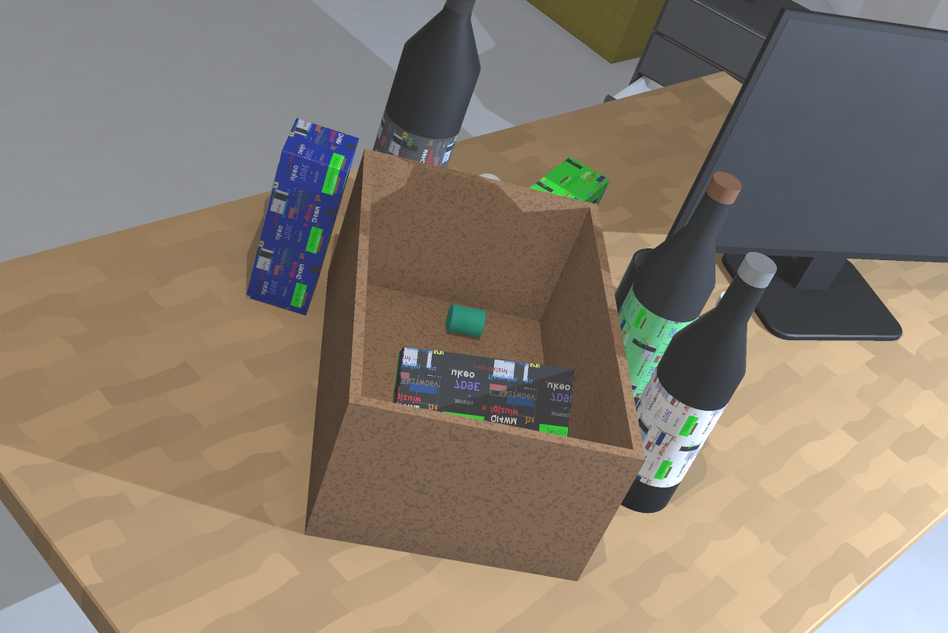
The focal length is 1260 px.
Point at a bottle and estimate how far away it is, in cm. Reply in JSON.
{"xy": [674, 283], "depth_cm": 125.4}
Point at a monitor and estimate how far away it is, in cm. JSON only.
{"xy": [834, 168], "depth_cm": 151.3}
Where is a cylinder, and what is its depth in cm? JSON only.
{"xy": [465, 320], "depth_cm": 137.7}
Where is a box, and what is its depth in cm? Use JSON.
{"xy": [301, 216], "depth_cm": 126.8}
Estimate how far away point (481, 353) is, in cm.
138.3
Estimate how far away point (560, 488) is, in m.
1.09
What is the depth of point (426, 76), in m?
1.35
